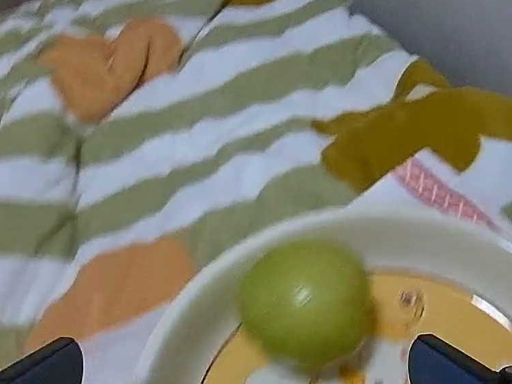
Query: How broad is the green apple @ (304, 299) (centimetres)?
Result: Something like 5.2 centimetres.
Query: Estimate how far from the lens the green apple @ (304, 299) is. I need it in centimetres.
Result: Around 19.0 centimetres.
